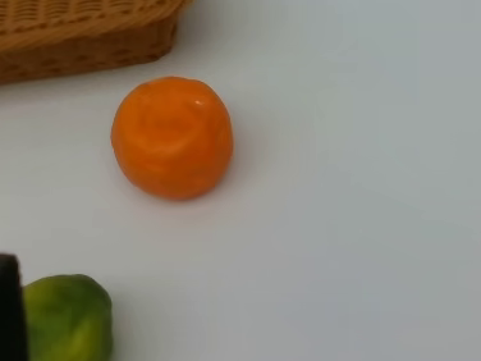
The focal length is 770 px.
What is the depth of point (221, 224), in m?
0.456
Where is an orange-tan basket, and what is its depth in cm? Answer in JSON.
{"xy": [13, 53], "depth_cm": 51.0}
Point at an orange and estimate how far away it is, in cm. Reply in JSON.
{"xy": [172, 137], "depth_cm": 44.3}
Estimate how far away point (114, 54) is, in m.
0.535
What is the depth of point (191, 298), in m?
0.424
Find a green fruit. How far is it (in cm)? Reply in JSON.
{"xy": [67, 330], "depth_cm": 36.3}
